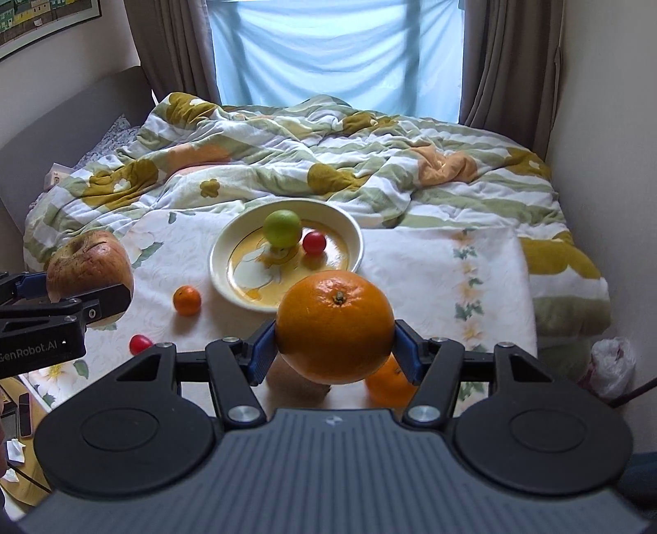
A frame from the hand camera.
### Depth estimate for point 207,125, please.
965 mm

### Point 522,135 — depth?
1136 mm

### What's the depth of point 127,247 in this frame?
440 mm

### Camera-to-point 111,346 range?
307 mm

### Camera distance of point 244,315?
340 mm

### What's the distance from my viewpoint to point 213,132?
939 mm

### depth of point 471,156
867 mm

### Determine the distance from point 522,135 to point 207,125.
1334 mm

